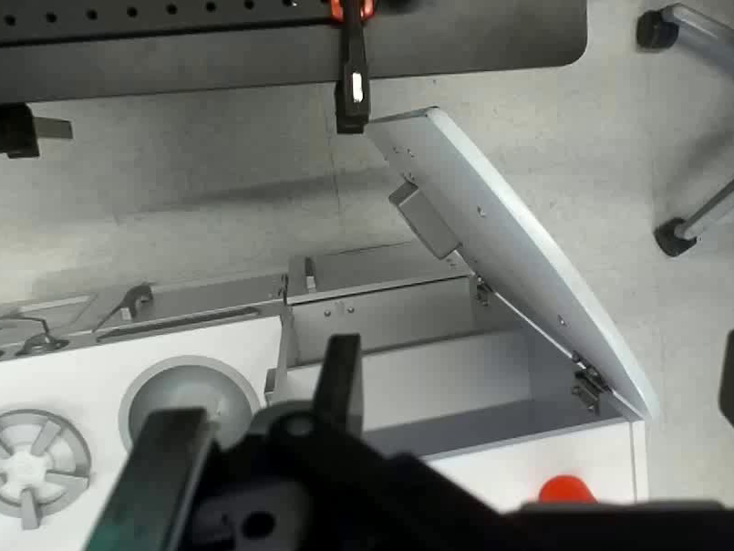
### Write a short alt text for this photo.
A robot gripper hovers over a small white and grey kitchen unit with one compartment open.

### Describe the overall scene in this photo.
The camera looks down past a dark gripper at a small kitchen unit with a burner, a round grey basin and an open, empty compartment. A black surface with a clamp on it runs along the top, and wheeled metal legs stand on the pale floor to the right.

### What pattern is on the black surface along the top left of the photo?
A row of small round holes

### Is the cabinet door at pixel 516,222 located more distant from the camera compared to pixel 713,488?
No.

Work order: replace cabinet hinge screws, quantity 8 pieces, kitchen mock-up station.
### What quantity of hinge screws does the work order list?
8 pieces

